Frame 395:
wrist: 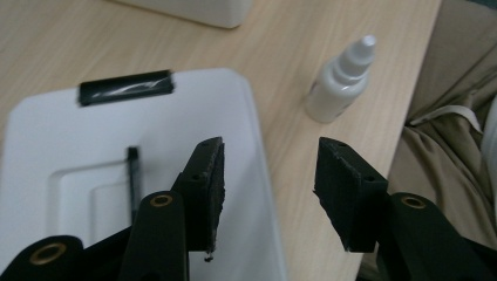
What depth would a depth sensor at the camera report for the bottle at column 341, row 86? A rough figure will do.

Roughly 15 cm.

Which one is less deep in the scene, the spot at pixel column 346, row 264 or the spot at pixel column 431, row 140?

The spot at pixel column 346, row 264.

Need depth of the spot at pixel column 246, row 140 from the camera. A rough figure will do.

Roughly 17 cm.

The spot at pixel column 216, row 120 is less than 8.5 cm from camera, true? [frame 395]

No.

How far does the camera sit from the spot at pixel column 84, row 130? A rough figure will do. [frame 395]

Roughly 18 cm.

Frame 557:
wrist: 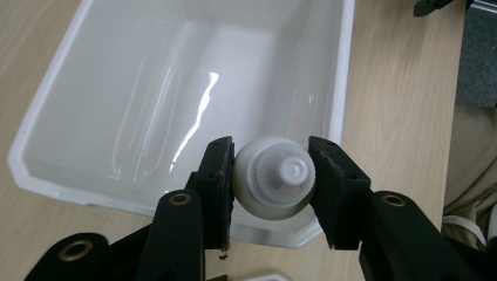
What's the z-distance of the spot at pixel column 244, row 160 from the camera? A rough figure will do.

Roughly 9 cm.

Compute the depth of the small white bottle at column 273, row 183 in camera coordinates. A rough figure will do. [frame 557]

Roughly 8 cm.

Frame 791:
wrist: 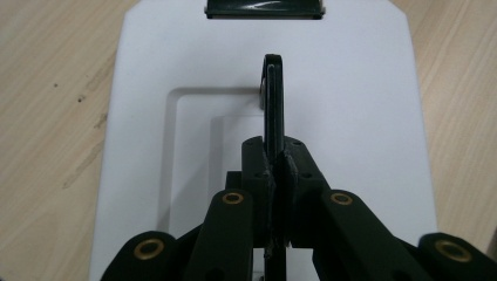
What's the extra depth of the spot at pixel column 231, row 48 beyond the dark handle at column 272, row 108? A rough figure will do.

Roughly 4 cm.

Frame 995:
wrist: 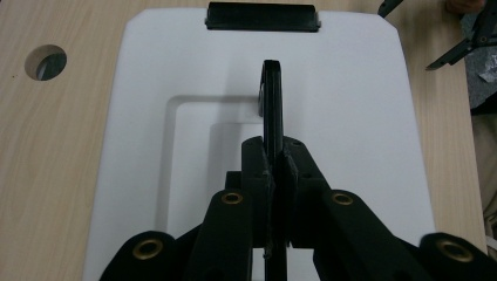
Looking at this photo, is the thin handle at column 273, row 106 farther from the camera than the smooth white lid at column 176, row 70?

No.

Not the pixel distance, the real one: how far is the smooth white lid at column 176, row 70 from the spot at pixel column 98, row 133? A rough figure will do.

Roughly 20 cm.

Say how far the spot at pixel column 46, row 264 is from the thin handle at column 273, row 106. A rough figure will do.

Roughly 29 cm.

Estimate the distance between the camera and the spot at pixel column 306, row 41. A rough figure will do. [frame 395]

Roughly 22 cm.

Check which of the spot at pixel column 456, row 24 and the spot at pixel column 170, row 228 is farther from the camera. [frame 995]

The spot at pixel column 456, row 24.

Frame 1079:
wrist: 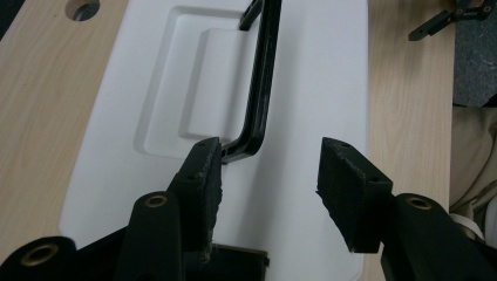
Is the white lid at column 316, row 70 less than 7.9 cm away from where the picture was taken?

No.

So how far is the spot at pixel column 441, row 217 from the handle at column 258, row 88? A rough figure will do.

Roughly 8 cm.

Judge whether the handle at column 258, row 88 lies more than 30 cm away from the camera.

No.

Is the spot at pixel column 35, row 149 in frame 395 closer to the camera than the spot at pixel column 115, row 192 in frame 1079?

No.

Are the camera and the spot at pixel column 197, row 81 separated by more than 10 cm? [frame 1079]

Yes.

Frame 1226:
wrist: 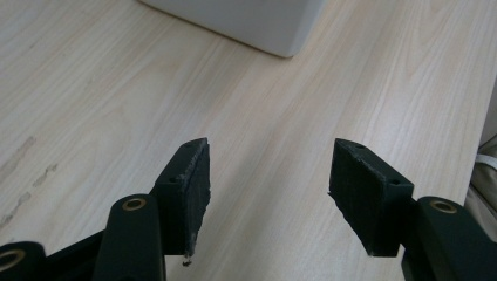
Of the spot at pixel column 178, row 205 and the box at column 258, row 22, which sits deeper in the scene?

The box at column 258, row 22.

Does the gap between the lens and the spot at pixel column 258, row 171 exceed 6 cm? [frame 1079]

Yes.

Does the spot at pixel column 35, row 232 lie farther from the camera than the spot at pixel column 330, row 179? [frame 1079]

Yes.

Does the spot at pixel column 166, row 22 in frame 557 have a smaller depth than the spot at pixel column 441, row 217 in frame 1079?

No.

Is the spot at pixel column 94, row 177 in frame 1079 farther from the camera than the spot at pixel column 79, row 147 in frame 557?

No.

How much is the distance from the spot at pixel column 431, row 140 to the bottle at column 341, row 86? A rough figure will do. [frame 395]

Roughly 24 cm.

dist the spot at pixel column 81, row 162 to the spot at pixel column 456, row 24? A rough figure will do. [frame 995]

Roughly 49 cm.

